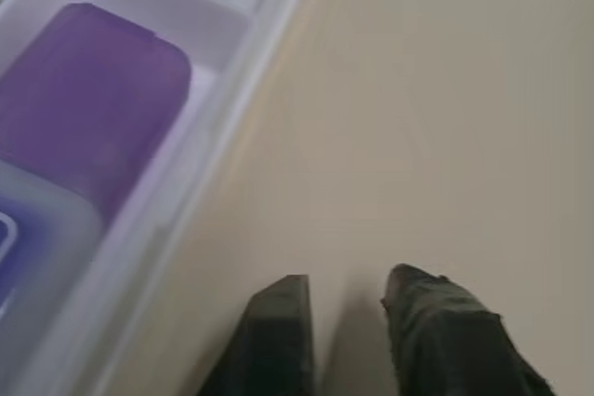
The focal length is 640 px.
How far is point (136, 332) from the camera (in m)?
0.102
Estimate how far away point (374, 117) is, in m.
0.134
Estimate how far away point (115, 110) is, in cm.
10.0
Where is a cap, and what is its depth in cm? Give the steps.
Location: (81, 110)
Edge pixels: (14, 63), (156, 148)
Apparent size = sqrt((156 - 14)**2 + (148 - 63)**2) = 165 px
Actual size ~ 2.6 cm
Depth = focal length * actual size / apparent size = 640 * 2.6 / 165 = 10.1 cm
